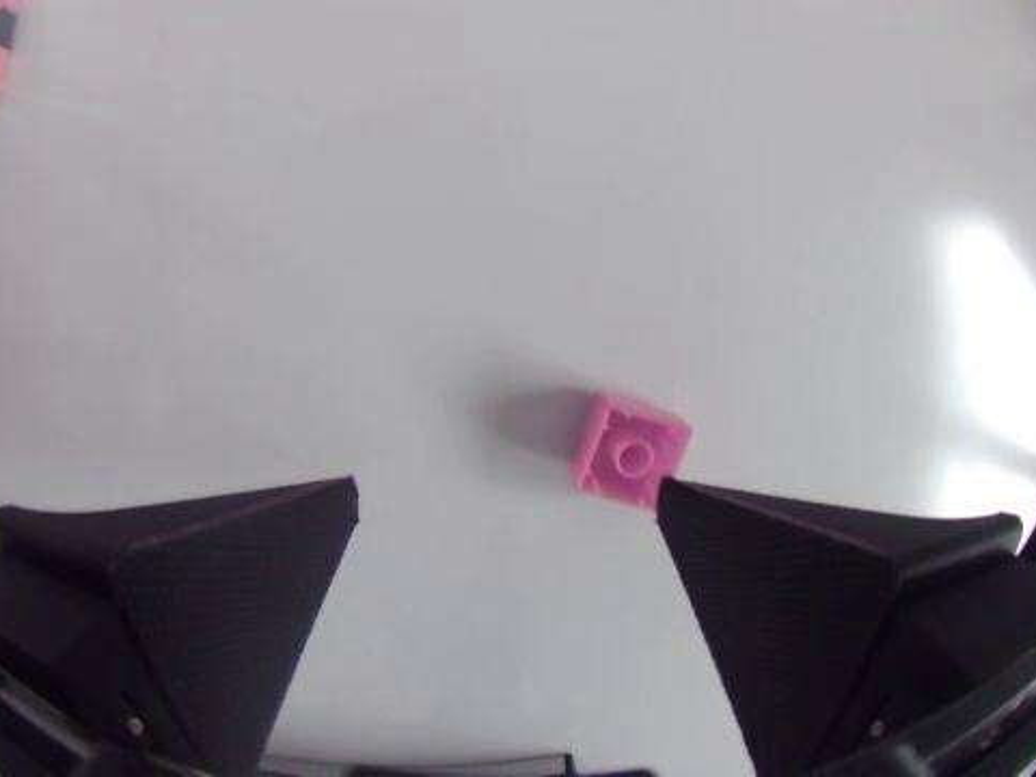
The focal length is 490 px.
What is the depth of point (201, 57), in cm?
14.9
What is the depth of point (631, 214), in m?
0.163
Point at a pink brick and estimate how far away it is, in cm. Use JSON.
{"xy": [629, 450], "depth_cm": 16.0}
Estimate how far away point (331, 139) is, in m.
0.158
